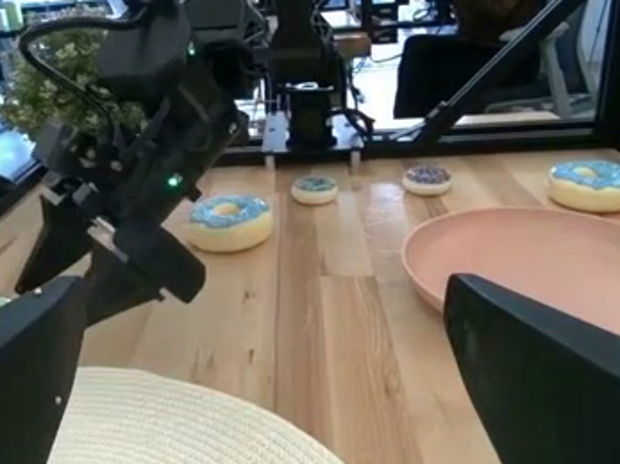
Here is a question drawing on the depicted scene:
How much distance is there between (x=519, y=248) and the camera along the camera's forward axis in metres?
0.496

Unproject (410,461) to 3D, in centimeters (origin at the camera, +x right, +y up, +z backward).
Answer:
(4.9, -11.6, -30.9)

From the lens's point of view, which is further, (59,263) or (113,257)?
(59,263)

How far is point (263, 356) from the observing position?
389mm

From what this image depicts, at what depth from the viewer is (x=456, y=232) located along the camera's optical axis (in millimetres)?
504

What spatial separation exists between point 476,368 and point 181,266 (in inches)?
10.68

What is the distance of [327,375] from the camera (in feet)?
1.216

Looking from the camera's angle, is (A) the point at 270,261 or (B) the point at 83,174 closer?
(B) the point at 83,174

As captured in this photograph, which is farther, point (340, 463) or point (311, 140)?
point (311, 140)

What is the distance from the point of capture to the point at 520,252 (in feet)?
1.615

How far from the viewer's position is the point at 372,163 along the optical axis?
72.8cm

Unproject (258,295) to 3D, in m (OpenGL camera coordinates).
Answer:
(-0.042, -0.050, -0.460)

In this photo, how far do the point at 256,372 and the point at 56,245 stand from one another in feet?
0.594

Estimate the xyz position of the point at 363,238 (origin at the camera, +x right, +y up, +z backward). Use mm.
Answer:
(47, -5, -546)

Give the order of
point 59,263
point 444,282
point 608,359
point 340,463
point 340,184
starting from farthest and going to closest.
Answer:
1. point 340,184
2. point 444,282
3. point 59,263
4. point 340,463
5. point 608,359

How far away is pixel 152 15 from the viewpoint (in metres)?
0.353

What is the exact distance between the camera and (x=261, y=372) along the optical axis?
0.373 m

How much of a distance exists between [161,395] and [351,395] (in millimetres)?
114

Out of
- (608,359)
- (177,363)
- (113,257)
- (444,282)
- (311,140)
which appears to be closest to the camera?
(608,359)

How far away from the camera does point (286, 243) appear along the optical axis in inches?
21.36

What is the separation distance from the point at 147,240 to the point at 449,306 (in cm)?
25.5

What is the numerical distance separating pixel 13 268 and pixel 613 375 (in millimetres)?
530

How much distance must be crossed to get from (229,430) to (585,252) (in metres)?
0.318
